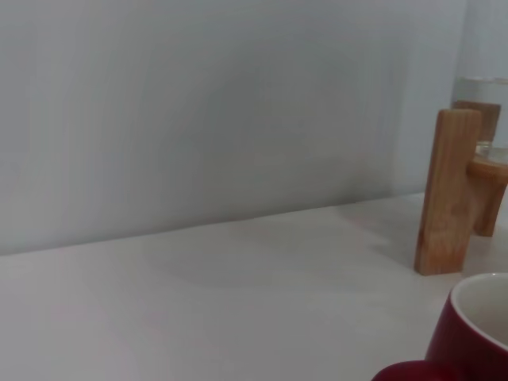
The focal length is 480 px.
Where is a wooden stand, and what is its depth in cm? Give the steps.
Position in the image: (466, 184)
Endpoints: (453, 271), (480, 103)
Apparent size = sqrt((480 - 453)**2 + (271 - 103)**2) = 170 px
True size ~ 14.4 cm
Depth = focal length * true size / apparent size = 480 * 14.4 / 170 = 40.7 cm
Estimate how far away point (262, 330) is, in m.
0.324
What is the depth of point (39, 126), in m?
0.407
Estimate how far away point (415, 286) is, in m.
0.399
